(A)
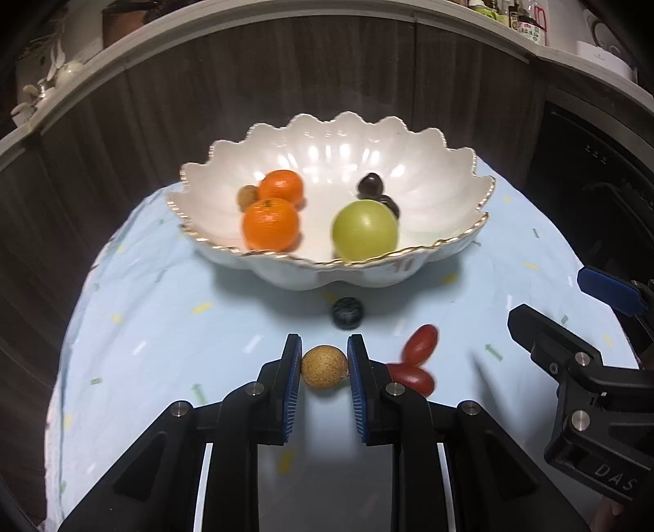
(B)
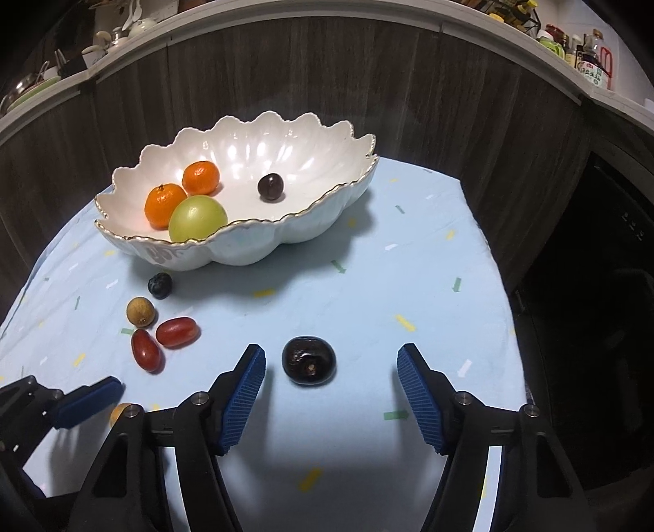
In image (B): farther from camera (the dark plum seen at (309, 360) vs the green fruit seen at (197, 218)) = green fruit
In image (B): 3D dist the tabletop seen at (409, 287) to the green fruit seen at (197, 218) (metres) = 0.163
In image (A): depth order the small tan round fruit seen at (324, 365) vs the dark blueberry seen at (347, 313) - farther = dark blueberry
